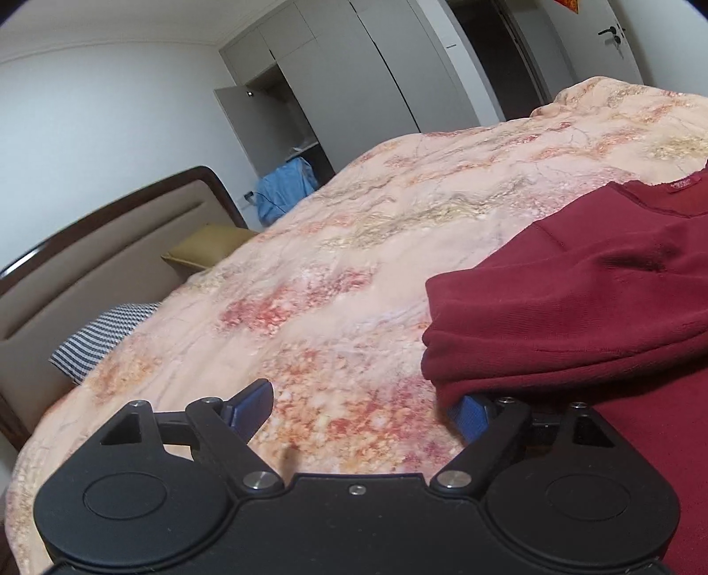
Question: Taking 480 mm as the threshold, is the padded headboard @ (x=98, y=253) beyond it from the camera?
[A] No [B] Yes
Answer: [B] Yes

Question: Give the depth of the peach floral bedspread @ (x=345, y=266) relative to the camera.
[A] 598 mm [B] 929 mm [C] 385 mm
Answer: [C] 385 mm

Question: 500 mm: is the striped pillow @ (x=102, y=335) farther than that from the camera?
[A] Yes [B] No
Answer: [A] Yes

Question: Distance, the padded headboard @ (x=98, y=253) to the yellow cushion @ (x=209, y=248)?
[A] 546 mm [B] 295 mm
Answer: [A] 546 mm

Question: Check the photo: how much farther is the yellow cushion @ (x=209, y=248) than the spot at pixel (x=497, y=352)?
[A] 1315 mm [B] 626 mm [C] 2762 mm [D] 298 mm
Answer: [A] 1315 mm

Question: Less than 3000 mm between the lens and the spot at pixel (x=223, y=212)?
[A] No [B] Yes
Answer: [B] Yes

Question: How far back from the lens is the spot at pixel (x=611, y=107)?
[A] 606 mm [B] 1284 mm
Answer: [A] 606 mm

